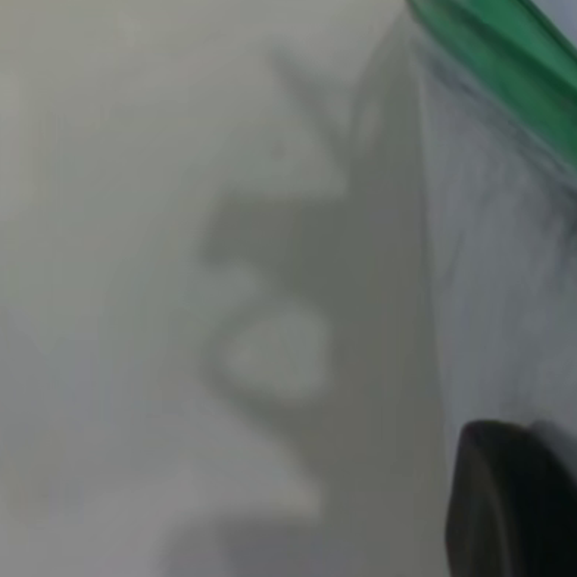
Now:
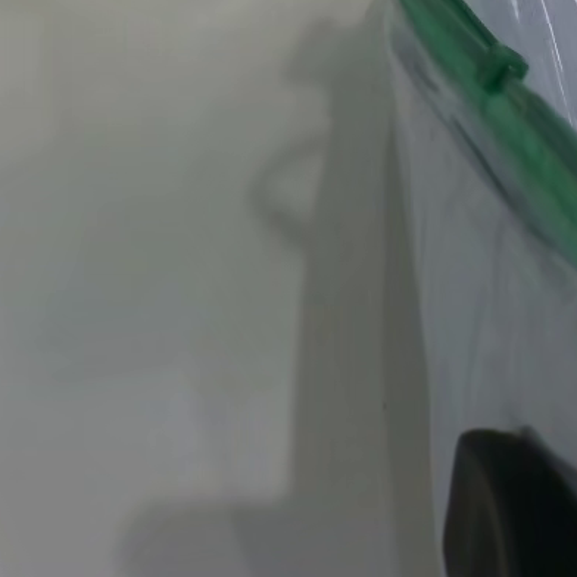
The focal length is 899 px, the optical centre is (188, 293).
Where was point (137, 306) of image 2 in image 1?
[116, 485]
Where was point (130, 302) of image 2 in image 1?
[107, 480]
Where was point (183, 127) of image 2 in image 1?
[143, 275]
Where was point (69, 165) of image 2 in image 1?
[25, 332]
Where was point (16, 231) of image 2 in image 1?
out of view
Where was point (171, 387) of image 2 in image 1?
[163, 576]
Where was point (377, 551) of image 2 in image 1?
out of view
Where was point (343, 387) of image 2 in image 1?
[355, 554]
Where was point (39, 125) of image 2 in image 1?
out of view
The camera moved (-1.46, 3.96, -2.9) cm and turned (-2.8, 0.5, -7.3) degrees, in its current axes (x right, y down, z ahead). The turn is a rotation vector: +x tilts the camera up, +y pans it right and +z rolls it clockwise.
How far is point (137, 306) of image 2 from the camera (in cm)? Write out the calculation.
In image 1: (116, 485)
Lens distortion: small
Corrected for the turn = (116, 485) rotated by (2.8, -0.5, 7.3) degrees = (88, 429)
Parallax in y = 429 - 306 = 123 px
Pixels from centre = 429 - 293 = 136 px
Depth = (focal length * move down - pixels from centre * move ahead) / parallax = (899 * 3.96 - 136 * (-2.9)) / 123 = (3560.04 - (-394.4)) / 123 = 3954.44 / 123 = 32.1 cm
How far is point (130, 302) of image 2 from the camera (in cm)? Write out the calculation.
In image 1: (107, 480)
Lens distortion: small
Corrected for the turn = (107, 480) rotated by (2.8, -0.5, 7.3) degrees = (80, 423)
Parallax in y = 423 - 302 = 121 px
Pixels from centre = 423 - 293 = 130 px
Depth = (focal length * move down - pixels from centre * move ahead) / parallax = (899 * 3.96 - 130 * (-2.9)) / 121 = (3560.04 - (-377)) / 121 = 3937.04 / 121 = 32.5 cm
